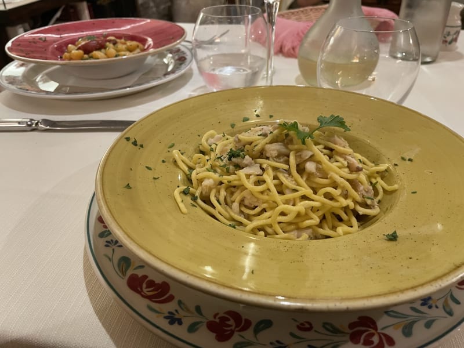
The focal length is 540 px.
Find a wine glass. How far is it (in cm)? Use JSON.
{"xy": [370, 57], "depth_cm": 59.8}
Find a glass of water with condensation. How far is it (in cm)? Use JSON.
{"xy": [231, 46], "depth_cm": 68.2}
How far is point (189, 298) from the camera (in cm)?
39.2
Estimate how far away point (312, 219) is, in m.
0.458
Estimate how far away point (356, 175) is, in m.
0.470
